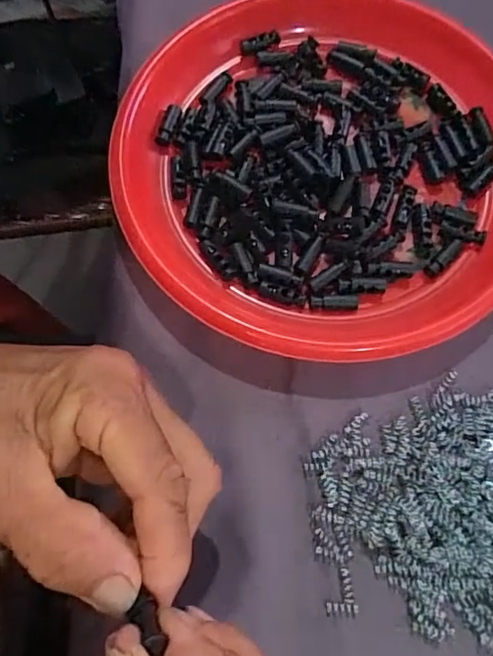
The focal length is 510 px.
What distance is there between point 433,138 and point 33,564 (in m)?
0.28

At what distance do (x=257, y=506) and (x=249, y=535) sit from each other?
0.042ft

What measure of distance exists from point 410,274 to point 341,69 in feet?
0.45

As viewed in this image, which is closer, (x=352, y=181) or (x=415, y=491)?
(x=415, y=491)

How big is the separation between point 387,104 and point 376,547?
0.24 meters

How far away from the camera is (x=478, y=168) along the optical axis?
0.909 ft

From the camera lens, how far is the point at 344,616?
8.77 inches

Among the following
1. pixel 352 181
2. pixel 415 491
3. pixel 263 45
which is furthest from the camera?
pixel 263 45

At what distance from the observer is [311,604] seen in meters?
0.23

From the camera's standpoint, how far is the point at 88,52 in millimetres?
506

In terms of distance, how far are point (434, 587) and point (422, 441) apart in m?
0.06

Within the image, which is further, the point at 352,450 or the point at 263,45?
the point at 263,45

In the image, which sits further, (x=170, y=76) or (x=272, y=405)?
(x=170, y=76)

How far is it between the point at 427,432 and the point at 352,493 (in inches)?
1.83

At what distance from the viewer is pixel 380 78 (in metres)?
0.30

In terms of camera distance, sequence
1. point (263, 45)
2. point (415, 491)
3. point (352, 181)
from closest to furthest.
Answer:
point (415, 491)
point (352, 181)
point (263, 45)

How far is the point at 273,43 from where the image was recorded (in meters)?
0.31

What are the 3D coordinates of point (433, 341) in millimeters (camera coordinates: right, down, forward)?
(90, 6, 237)

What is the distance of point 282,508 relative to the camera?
23.7cm

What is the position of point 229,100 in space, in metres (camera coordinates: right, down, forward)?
(-0.008, -0.135, 0.298)

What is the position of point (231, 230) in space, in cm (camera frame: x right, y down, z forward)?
(-0.6, -5.3, 27.0)

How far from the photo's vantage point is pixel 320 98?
0.30m

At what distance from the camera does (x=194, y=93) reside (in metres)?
0.30
